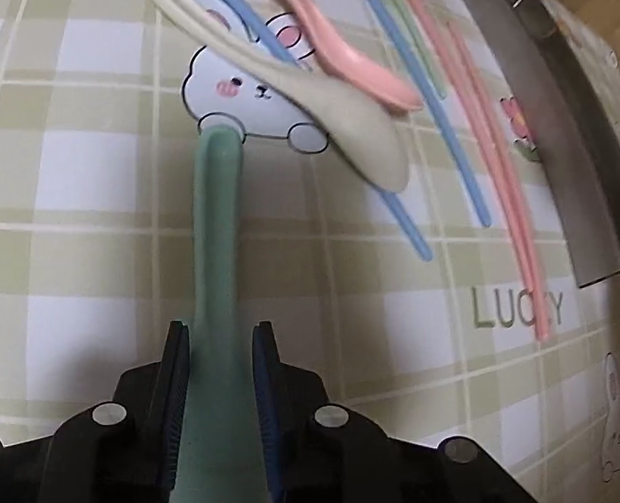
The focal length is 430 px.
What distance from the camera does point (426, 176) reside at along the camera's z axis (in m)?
0.208

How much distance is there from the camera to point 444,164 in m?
0.218

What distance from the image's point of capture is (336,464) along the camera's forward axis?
0.235 ft

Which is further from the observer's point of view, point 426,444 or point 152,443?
point 426,444

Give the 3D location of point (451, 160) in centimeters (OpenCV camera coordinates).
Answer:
(7.8, -4.7, 22.2)

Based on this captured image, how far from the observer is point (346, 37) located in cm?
21.9

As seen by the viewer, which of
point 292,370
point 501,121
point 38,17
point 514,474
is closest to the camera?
point 292,370

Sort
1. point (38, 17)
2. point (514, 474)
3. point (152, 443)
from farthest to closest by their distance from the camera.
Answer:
point (514, 474) > point (38, 17) > point (152, 443)

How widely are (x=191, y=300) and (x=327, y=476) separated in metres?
0.084

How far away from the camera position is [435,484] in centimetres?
6.8

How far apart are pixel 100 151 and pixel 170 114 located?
0.106 ft

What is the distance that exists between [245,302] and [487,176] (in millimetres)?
164

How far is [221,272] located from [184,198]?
0.101 ft

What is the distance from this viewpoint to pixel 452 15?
292mm

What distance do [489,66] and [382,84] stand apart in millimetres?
150

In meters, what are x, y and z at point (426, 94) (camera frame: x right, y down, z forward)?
(0.070, -0.087, 0.231)

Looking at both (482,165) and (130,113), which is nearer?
(130,113)

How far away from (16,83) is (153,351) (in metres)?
0.116

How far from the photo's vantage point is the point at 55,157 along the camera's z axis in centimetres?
12.9

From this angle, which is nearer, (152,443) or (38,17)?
(152,443)

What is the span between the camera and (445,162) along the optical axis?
0.717 feet

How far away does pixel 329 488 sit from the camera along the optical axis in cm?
6.8

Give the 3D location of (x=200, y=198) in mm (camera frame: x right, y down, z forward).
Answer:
(-38, -19, 147)
